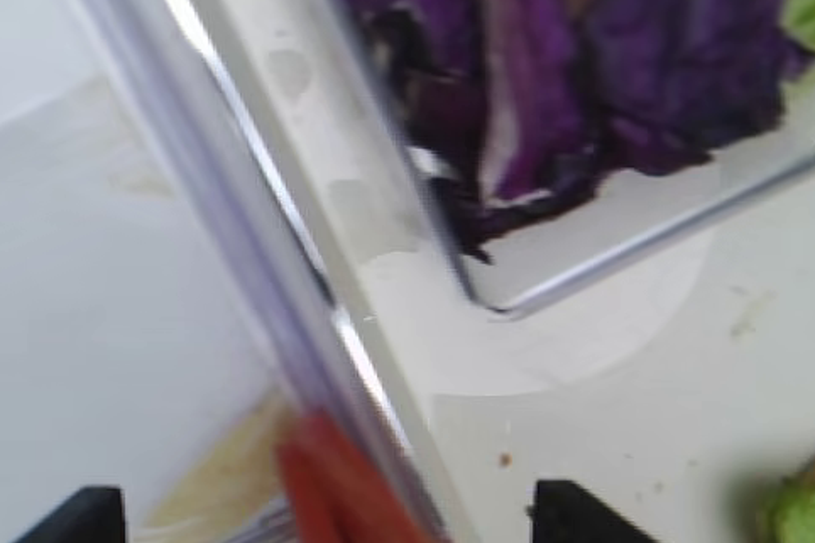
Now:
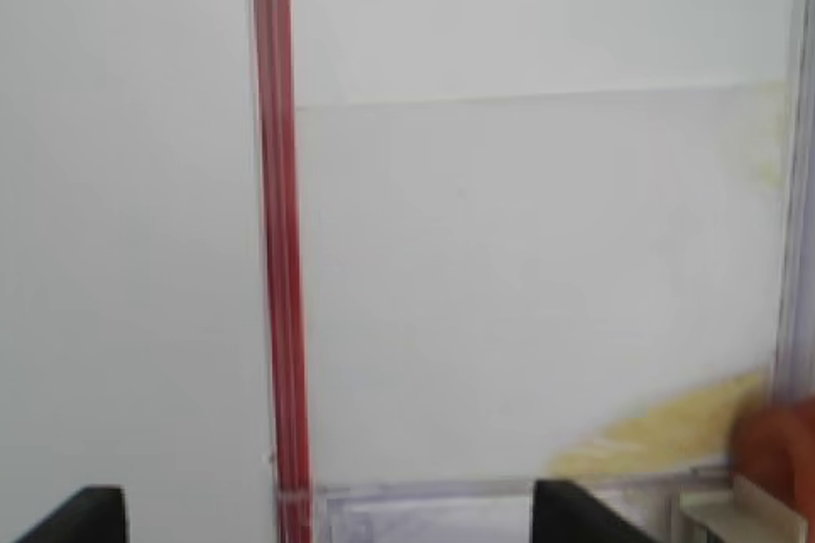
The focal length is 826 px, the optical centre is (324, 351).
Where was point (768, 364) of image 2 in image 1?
[277, 384]
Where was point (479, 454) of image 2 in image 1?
out of view
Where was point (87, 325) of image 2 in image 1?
out of view
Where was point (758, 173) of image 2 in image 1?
[137, 189]
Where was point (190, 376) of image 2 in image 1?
out of view
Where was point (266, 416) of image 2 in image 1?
out of view
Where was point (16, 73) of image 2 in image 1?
out of view
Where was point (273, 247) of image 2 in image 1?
out of view
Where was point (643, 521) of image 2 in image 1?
out of view
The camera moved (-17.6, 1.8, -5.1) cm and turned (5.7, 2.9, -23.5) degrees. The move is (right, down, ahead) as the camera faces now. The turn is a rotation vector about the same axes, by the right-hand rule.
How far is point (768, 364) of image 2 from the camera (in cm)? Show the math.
Same point in image 1: (277, 384)
Lens distortion: small
Without the rotation = (277, 384) rotated by (-5.7, -2.9, 23.5) degrees = (209, 435)
Disparity in x = 209 - 768 = -559 px
Pixels from centre = 209 - 324 = -115 px
Depth = (focal length × move right - pixels from centre × move ahead) / disparity = (826 × (-17.6) - (-115) × (-5.1)) / (-559) = (-14537.6 - 586.5) / (-559) = -15124.1 / (-559) = 27.1 cm
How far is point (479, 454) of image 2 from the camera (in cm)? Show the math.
Same point in image 1: out of view, so can't triangulate
Estimated depth ≈ 27.8 cm
